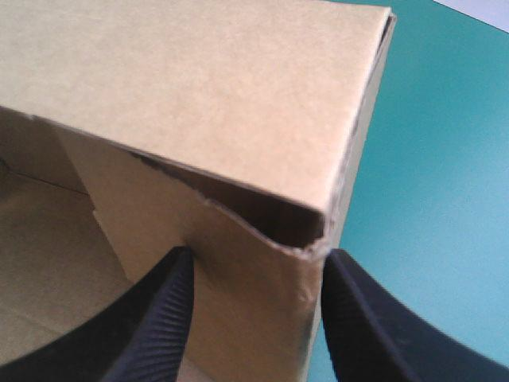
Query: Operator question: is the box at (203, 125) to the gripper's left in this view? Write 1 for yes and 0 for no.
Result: 1
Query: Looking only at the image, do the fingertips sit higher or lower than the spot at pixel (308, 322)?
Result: higher
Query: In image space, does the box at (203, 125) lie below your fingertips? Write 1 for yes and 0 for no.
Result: 0
